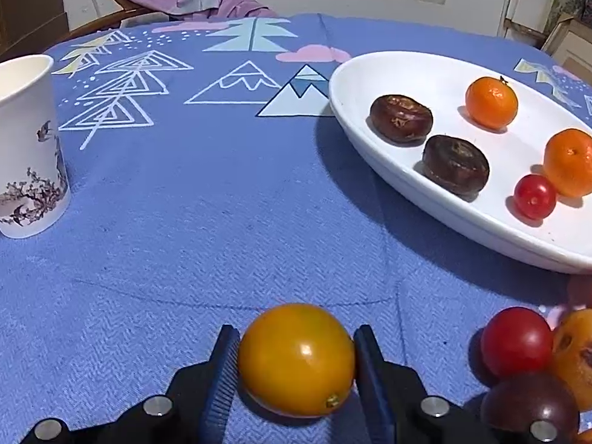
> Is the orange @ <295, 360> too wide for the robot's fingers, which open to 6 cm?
no
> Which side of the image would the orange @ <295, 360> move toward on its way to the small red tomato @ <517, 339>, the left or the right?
right
